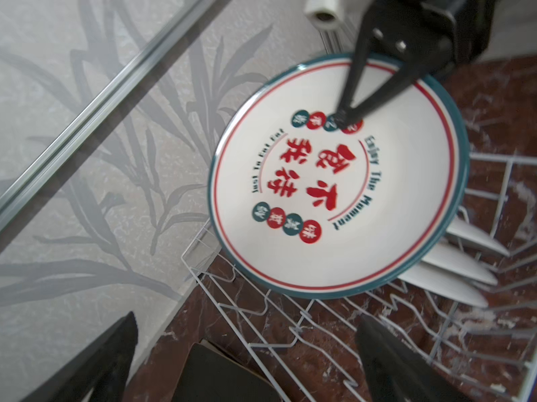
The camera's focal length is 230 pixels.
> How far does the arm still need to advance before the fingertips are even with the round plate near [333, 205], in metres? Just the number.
0.101
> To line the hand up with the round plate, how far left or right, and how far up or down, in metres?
right 0.073, up 0.001
